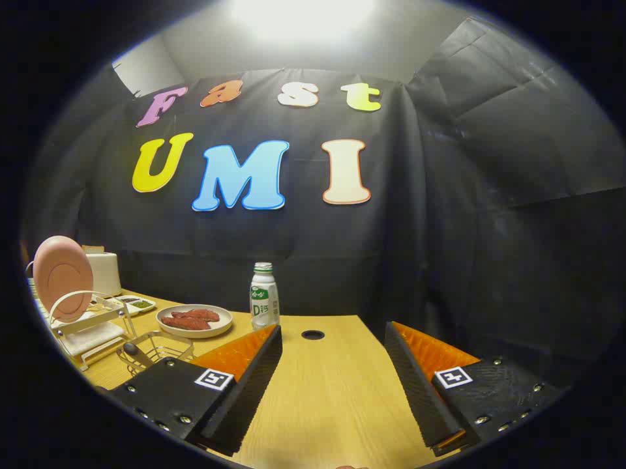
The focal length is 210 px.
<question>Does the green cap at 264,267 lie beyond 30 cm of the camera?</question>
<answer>yes</answer>
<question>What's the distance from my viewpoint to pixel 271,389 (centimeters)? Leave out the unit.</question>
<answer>19.4</answer>
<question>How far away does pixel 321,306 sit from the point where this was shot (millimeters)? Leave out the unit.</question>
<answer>631</answer>
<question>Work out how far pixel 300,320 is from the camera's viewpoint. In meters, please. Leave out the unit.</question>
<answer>0.477</answer>
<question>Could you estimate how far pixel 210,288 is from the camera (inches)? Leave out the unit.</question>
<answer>24.5</answer>
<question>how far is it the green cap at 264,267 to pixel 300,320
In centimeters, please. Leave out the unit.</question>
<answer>18.9</answer>
